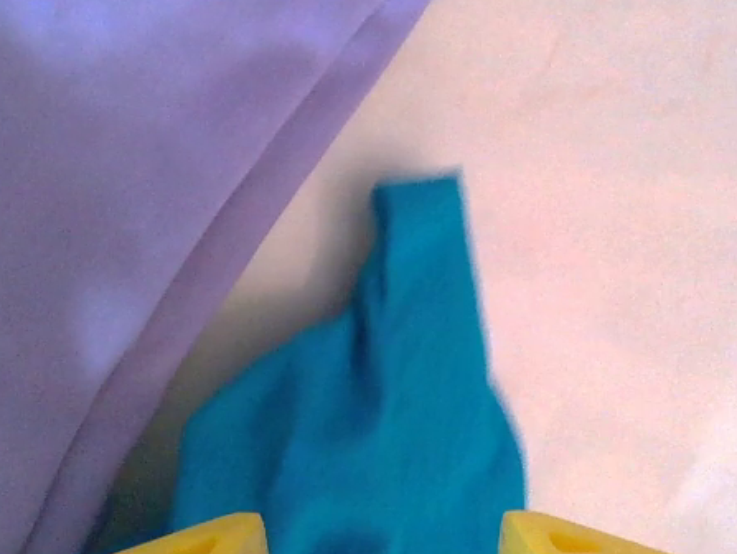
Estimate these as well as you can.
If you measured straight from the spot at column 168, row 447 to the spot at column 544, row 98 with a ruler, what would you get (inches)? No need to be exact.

5 in

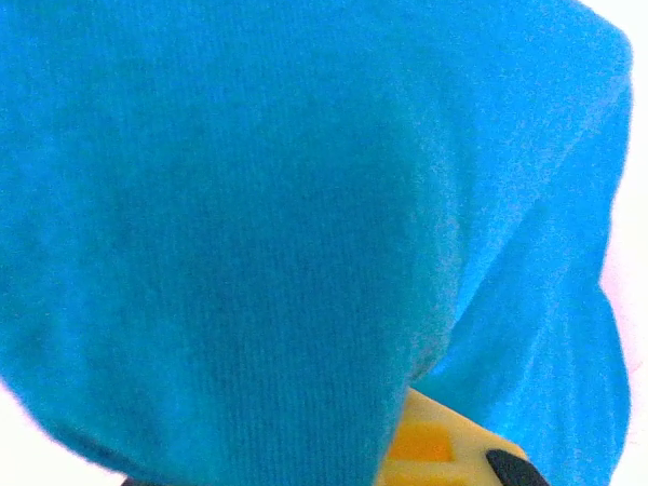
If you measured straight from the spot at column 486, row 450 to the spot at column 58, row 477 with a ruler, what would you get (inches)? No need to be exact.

17 in

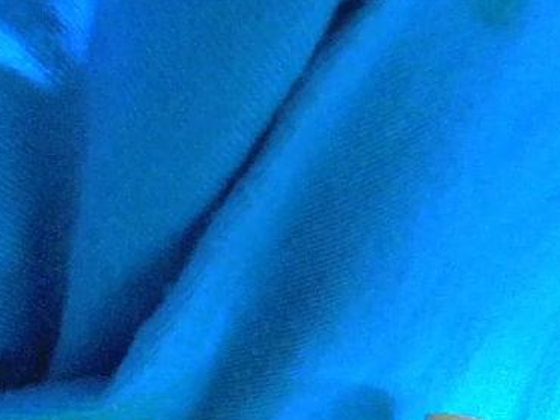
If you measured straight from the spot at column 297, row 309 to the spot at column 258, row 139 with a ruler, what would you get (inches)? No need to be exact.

1 in

